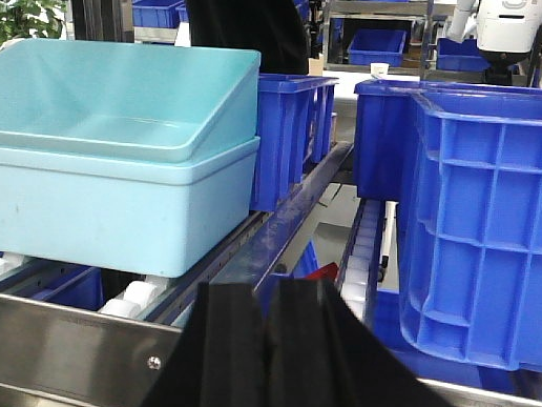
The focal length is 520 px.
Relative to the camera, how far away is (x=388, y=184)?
0.80 metres

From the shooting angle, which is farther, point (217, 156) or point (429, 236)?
point (217, 156)

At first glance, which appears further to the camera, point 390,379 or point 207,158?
point 207,158

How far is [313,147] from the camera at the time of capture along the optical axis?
929 millimetres

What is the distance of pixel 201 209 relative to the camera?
47.0 centimetres

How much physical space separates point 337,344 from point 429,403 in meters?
0.02

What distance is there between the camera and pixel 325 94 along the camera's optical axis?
0.96m

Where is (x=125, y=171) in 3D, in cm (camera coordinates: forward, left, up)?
(41.6, 11.7, 2.5)

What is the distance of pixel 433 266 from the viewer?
1.167 ft

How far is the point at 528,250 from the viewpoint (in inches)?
13.04

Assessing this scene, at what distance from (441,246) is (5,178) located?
36.1cm

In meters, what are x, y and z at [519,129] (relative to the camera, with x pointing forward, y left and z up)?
(0.313, -0.148, 0.044)

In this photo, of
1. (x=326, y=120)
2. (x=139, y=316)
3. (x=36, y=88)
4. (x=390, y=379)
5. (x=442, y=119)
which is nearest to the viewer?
(x=390, y=379)

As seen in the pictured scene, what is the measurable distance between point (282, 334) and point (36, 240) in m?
0.43

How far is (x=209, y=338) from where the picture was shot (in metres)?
0.10

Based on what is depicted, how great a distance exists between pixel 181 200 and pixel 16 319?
0.15 m

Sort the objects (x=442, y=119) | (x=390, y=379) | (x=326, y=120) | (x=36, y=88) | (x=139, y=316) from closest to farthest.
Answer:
(x=390, y=379) → (x=442, y=119) → (x=139, y=316) → (x=36, y=88) → (x=326, y=120)

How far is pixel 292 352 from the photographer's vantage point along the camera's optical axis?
95 mm

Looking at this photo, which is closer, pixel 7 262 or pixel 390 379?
pixel 390 379

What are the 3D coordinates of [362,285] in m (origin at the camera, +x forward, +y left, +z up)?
(0.503, -0.087, -0.078)

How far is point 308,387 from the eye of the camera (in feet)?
0.28

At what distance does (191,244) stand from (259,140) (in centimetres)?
20.4

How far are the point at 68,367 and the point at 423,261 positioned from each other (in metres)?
0.26
